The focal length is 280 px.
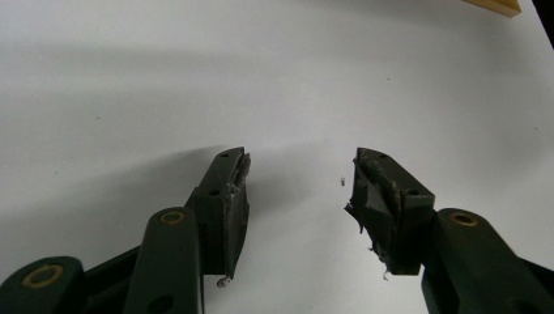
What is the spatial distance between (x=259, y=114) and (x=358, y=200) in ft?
0.21

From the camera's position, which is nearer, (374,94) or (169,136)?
(169,136)

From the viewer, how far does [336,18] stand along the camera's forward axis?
0.601ft

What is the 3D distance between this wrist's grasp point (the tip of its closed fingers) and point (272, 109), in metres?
0.04

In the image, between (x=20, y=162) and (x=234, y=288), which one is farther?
(x=234, y=288)

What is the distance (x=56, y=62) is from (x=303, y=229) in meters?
0.12

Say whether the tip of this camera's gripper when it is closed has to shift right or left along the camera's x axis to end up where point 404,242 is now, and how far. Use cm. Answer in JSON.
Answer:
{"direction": "right", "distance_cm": 2.4}

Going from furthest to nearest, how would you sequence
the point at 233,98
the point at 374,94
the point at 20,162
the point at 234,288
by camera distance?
the point at 374,94 → the point at 233,98 → the point at 234,288 → the point at 20,162

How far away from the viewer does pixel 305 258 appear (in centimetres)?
12.9

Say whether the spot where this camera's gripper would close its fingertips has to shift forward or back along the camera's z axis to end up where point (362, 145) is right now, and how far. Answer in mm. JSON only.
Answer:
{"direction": "forward", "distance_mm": 53}

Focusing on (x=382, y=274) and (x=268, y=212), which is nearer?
(x=268, y=212)

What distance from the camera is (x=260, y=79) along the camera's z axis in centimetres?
14.1

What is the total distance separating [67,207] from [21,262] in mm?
18

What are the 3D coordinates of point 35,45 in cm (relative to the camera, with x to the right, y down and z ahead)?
(-8.2, -3.8, 9.6)

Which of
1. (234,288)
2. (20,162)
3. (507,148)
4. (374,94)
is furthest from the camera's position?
(507,148)

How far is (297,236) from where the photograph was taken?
0.424ft

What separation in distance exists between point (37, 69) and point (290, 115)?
10.1 cm

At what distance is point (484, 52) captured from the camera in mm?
300

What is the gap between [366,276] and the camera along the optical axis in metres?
0.14

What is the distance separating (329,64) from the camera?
0.556 feet

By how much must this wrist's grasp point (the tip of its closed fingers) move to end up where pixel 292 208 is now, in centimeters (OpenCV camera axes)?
(-0.3, 1.6, 1.8)

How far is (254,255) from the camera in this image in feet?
0.38

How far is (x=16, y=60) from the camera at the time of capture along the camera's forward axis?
9.2 centimetres

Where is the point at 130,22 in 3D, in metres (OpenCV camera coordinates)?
(-0.060, -0.054, 0.114)

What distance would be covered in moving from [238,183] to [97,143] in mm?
56

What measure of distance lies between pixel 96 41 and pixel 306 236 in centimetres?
11.8

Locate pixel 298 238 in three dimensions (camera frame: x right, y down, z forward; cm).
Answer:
(1.0, 3.7, 12.9)
